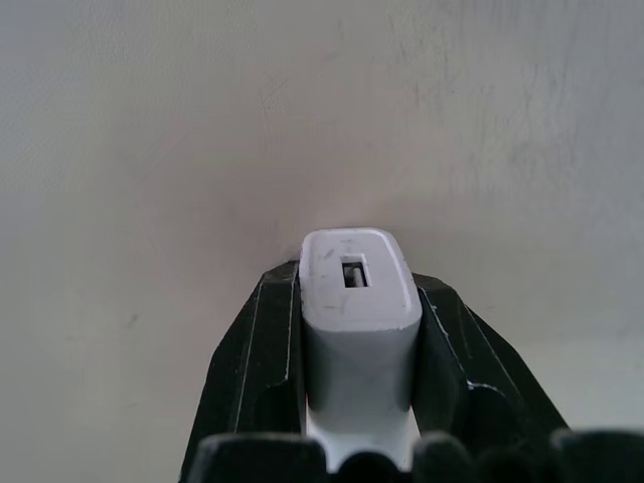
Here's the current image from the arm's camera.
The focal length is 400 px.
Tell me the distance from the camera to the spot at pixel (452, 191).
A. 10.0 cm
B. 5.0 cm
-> A. 10.0 cm
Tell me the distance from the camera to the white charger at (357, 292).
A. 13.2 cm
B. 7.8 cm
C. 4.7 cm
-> B. 7.8 cm
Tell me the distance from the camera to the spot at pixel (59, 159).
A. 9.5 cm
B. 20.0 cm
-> A. 9.5 cm
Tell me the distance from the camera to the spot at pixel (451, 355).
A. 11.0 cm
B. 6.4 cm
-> B. 6.4 cm
